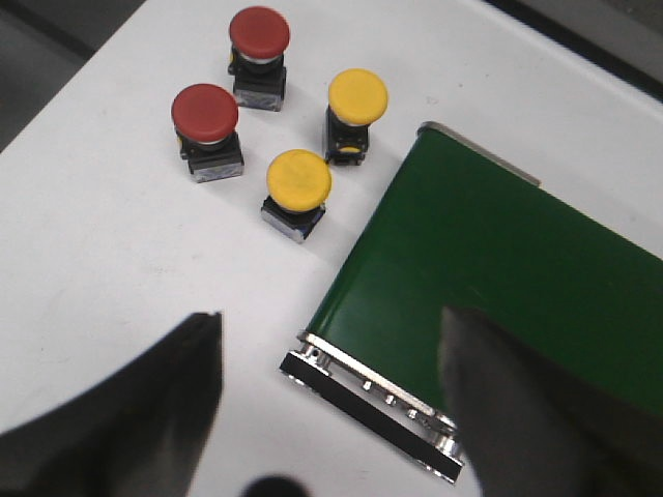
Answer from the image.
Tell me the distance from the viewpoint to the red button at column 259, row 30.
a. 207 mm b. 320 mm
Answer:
b. 320 mm
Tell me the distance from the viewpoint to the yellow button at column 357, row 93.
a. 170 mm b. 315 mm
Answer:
b. 315 mm
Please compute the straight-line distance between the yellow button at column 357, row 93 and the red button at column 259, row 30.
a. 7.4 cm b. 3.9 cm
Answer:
a. 7.4 cm
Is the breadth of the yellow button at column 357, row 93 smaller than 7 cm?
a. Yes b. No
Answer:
a. Yes
